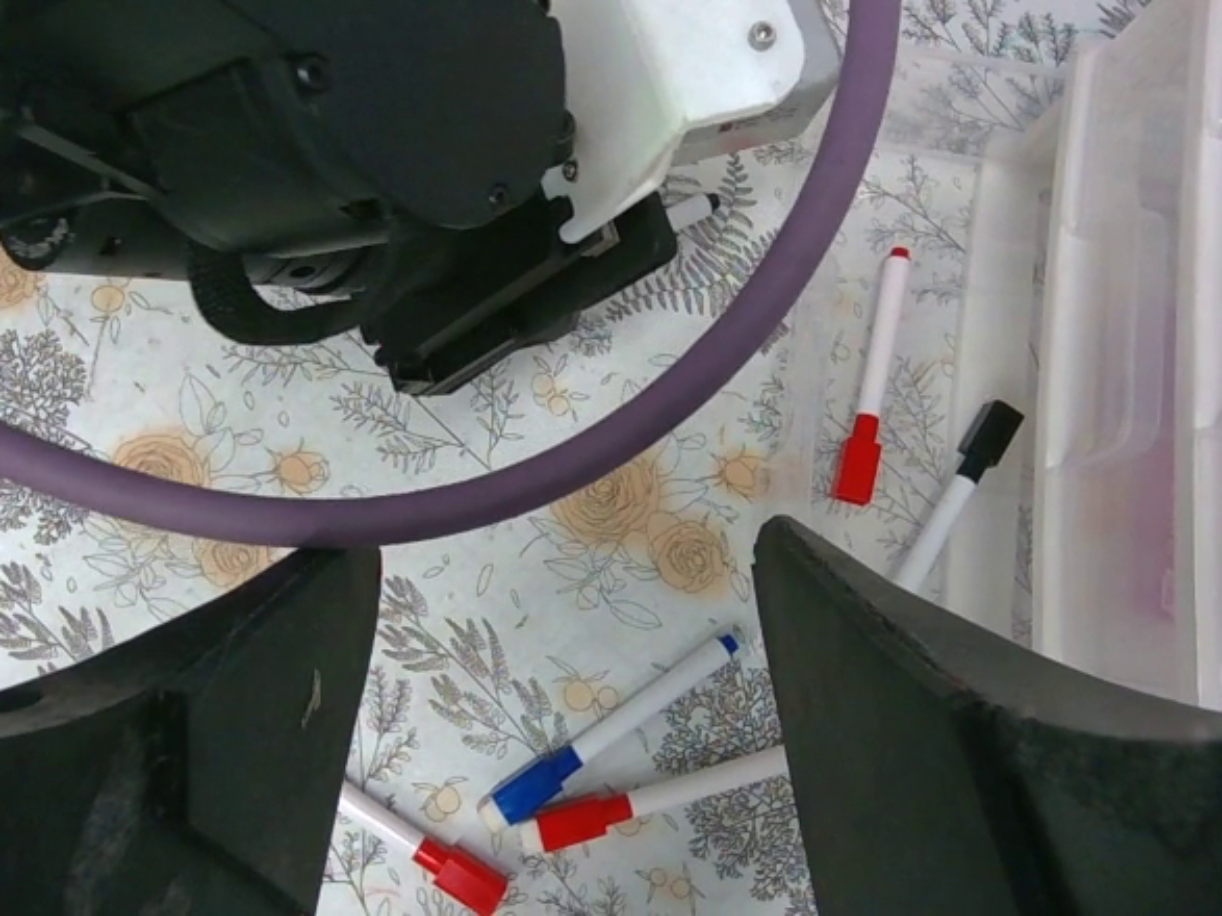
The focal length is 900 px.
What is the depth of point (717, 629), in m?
0.343
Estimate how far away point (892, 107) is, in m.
0.390
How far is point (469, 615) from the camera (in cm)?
33.9
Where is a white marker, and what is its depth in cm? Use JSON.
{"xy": [994, 427], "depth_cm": 34.4}
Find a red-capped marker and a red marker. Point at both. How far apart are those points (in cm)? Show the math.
Red-capped marker: pixel (454, 862), depth ≈ 31.3 cm
Red marker: pixel (858, 469), depth ≈ 33.9 cm
Gap across the image ≈ 20.2 cm
Depth gap = 33.9 - 31.3 = 2.6 cm
Total distance = sqrt(gap across the image^2 + depth gap^2) = sqrt(20.2^2 + 2.6^2) = 20.4 cm
